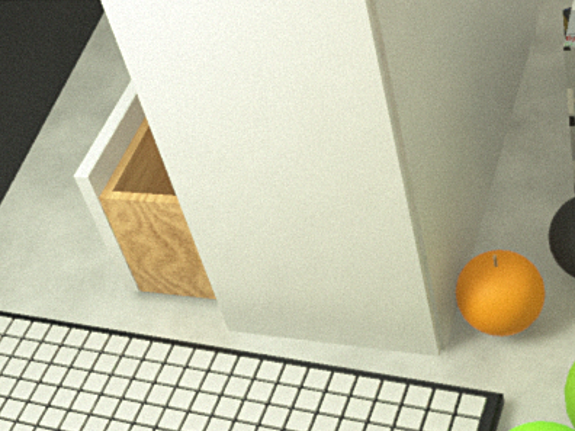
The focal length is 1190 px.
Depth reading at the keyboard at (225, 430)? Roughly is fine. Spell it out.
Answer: eight hundred fifty-nine millimetres
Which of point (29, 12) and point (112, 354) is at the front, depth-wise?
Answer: point (112, 354)
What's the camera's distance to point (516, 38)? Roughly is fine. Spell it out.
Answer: one thousand fifty-four millimetres
